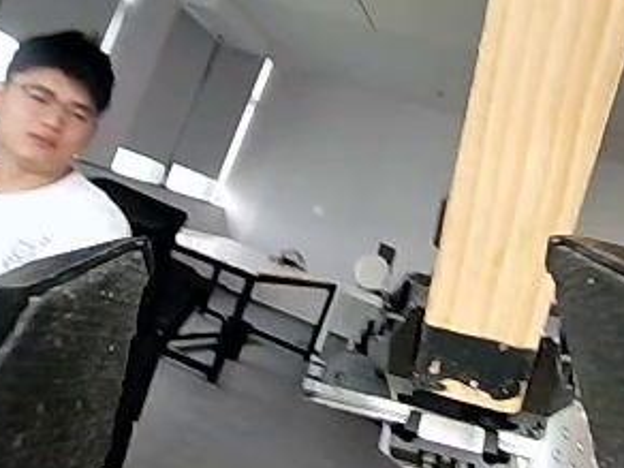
z offset point <73, 95> from point <69, 419>	1.02 meters
lens-to-point <567, 251> distance	0.10 meters
depth of point <56, 163>	1.13 meters
point <593, 266> observed depth	0.09 meters
point <28, 287> distance from viewpoint	0.07 meters
point <22, 114> observed depth	1.08 meters
